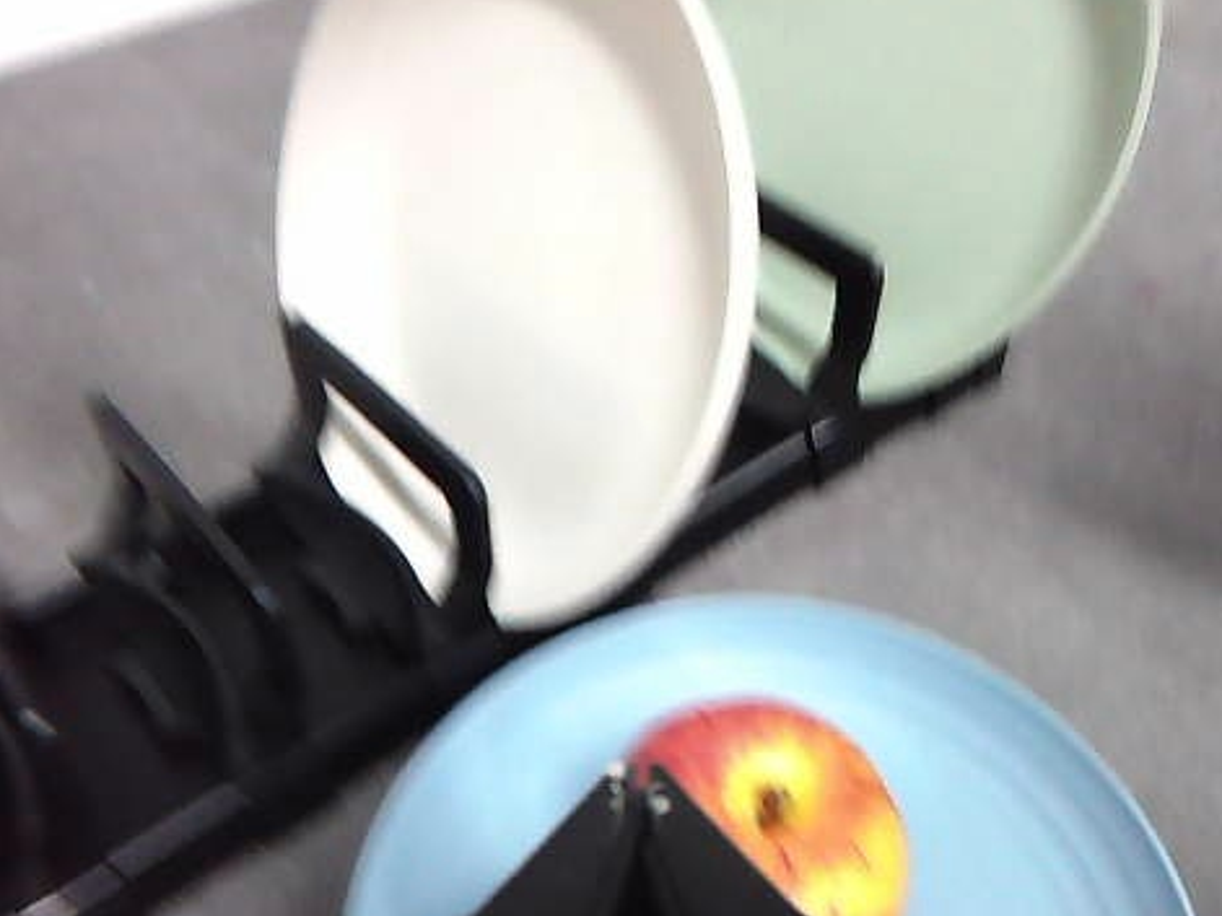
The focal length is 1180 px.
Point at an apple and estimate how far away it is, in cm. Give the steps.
Location: (800, 829)
Edge pixels: (684, 711), (907, 889)
Size in pixels = sqrt((907 - 684)^2 + (889 - 711)^2) = 285 px
Physical size: about 6.3 cm
Distance from the camera = focal length * physical size / size in pixels = 1180 * 6.3 / 285 = 26.1 cm
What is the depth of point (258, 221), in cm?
56.6
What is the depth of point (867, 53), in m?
0.43
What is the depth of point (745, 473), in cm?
39.6
